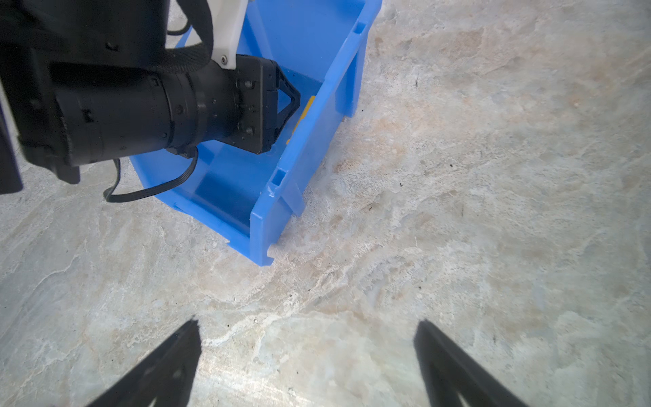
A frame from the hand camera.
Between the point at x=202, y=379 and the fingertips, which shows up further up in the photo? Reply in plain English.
In the photo, the fingertips appear further up.
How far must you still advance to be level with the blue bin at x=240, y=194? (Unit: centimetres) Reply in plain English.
Moving straight along its axis, the tool tip reaches the level of the blue bin at x=240, y=194 after 19.9cm.
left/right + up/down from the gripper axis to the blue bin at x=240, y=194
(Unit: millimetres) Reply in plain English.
To line the gripper up with the blue bin at x=240, y=194 in its own frame, it should move 84mm left and 33mm down.
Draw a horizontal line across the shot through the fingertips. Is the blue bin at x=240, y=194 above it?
Yes.
